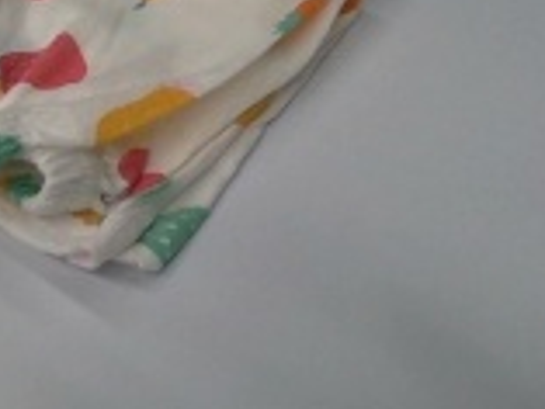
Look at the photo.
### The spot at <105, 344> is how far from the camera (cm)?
Around 18.4 centimeters

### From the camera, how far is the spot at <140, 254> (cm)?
Around 19.7 centimeters

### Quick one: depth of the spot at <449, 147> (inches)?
Around 8.6 inches

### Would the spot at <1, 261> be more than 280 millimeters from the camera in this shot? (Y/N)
N

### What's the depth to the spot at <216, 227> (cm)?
Around 20.6 centimeters

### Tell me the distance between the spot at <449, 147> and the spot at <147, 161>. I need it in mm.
Around 81 millimeters

